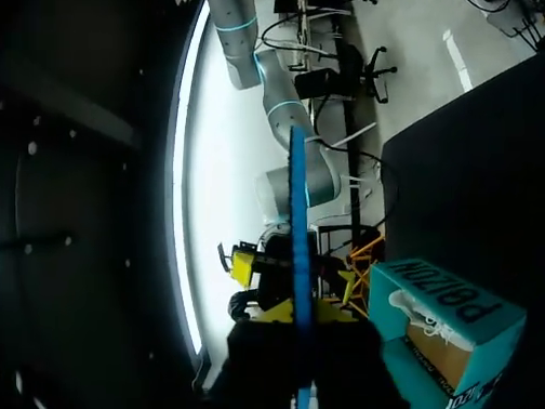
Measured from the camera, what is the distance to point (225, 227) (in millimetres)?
3109

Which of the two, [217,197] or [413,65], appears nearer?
[413,65]

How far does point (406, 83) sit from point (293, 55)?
2029mm

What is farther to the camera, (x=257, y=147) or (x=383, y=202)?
(x=257, y=147)

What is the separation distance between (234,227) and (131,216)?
5.240 feet

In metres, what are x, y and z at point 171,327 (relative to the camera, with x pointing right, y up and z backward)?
(-1.676, -1.886, -2.981)

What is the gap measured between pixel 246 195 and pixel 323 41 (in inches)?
112.51

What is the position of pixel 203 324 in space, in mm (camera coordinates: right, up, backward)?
(-1149, -1857, -3150)

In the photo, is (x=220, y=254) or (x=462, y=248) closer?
(x=462, y=248)

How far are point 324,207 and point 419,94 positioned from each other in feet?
6.46

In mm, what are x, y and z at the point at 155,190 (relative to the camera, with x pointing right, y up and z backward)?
(-1682, 209, -2945)

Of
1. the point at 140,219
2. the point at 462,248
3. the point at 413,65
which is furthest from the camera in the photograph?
the point at 140,219

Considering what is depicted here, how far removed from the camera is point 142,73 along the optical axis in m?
2.80

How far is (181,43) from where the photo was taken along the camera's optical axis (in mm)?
2876

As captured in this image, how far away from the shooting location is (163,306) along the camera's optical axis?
2.99 metres

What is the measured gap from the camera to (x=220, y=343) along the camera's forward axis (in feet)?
10.27

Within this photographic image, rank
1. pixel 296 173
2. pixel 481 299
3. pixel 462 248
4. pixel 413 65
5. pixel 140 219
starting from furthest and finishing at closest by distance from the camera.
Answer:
pixel 140 219 → pixel 413 65 → pixel 462 248 → pixel 481 299 → pixel 296 173

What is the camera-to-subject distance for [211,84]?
3124mm

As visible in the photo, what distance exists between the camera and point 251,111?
10.072 ft

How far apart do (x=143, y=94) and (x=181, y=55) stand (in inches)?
33.03

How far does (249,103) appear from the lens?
3.07 metres

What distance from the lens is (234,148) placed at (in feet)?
10.16

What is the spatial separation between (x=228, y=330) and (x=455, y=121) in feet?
12.00
